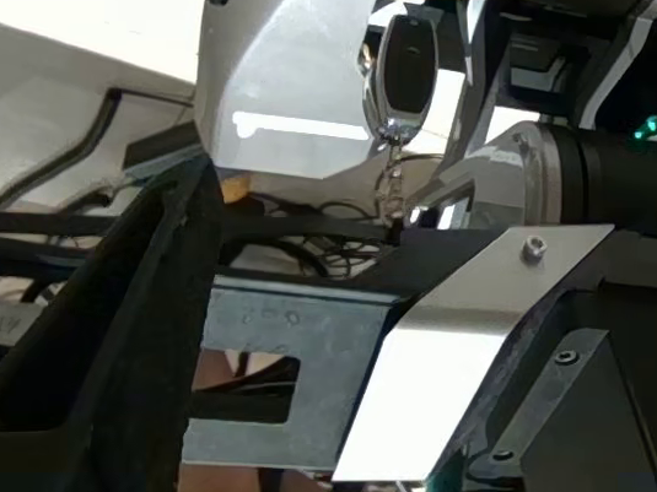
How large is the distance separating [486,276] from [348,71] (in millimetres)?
383

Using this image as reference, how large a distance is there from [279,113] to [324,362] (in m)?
0.433

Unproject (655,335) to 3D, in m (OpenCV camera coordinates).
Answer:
(0.144, 0.040, 0.336)

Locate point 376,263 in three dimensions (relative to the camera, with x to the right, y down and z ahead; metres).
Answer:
(0.020, 0.006, 0.337)

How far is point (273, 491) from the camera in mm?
1585

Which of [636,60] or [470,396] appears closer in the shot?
[470,396]

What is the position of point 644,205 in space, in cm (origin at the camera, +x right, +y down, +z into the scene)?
(17.5, -2.3, 42.3)

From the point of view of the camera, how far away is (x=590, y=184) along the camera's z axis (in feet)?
1.381

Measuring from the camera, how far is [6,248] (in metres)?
0.317

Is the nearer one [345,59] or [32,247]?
[32,247]

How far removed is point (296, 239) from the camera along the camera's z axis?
0.346 m

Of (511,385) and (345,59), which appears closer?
(511,385)

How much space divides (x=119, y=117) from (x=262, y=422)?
885 mm

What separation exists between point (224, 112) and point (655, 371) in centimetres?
51.7

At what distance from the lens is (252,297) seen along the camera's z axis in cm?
32.4

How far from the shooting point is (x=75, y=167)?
4.378ft

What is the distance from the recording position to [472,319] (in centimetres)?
32.9

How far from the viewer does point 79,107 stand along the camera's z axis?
1185mm

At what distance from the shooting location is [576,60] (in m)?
0.684

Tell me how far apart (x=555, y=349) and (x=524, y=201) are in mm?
124
